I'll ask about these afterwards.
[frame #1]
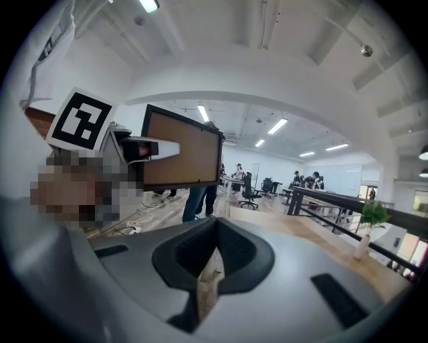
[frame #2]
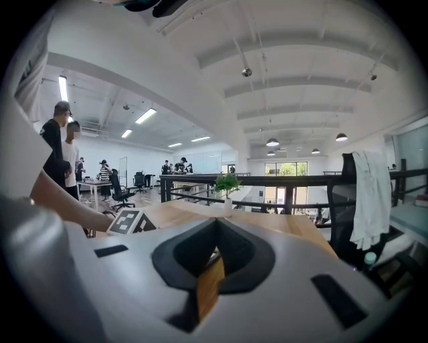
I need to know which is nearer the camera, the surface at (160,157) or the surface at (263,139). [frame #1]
the surface at (160,157)
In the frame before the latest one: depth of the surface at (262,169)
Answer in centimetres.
about 489.9 centimeters
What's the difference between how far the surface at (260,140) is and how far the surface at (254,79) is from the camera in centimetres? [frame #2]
about 328.8 centimeters
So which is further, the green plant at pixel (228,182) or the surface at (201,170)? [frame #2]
the surface at (201,170)
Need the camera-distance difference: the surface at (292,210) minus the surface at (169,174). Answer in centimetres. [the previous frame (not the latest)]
about 90.8 centimeters
